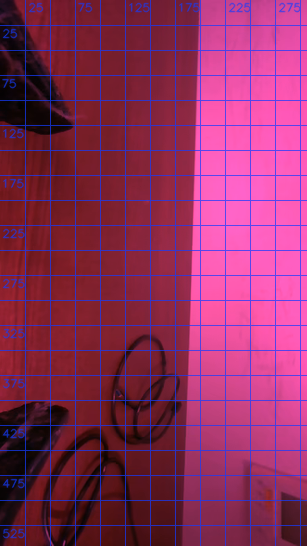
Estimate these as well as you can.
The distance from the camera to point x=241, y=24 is 612 mm.
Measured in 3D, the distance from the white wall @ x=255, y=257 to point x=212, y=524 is 557 mm.
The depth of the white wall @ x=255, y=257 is 562 mm.
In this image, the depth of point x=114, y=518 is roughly 397 mm.
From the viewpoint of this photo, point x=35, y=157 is 280 mm away.
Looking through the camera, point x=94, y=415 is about 358 mm away.
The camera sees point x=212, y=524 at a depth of 566 mm.
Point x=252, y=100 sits 588 mm from the camera.
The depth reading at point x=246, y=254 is 570 mm.
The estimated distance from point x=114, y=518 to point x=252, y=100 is 794 mm.
